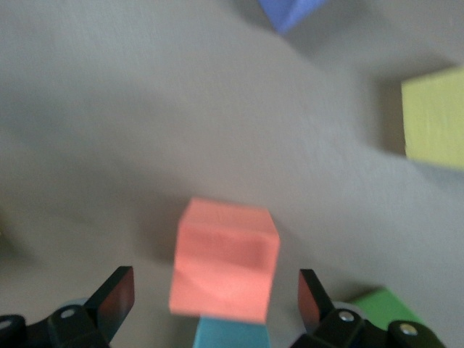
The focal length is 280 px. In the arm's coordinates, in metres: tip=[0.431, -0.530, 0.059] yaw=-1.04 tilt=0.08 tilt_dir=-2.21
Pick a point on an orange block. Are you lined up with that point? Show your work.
Orange block: pixel (222, 270)
Where the gripper would land: (217, 276)
Offset right in the picture: about 0.003 m
Offset up in the picture: about 0.004 m
Picture right, in the arm's axes = (cos(yaw), sin(yaw)) = (cos(-1.04), sin(-1.04)) = (0.506, -0.862)
Picture up, in the arm's axes = (-sin(yaw), cos(yaw)) = (0.862, 0.506)
Move = offset right * picture right + offset up * picture up = 0.003 * (0.506, -0.862) + 0.004 * (0.862, 0.506) = (0.005, -0.001) m
Target = tip + move = (0.431, -0.530) + (0.005, -0.001) = (0.436, -0.531) m
Distance to move = sqrt(0.005^2 + (-0.001)^2) = 0.005 m
Lined up (within 0.02 m)? 0.005 < 0.02, so yes
